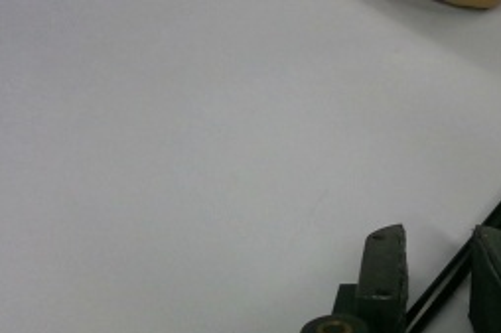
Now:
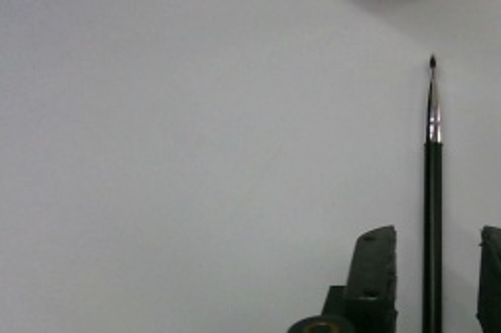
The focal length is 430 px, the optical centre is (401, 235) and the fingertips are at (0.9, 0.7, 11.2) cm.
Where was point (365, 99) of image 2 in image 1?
[406, 126]
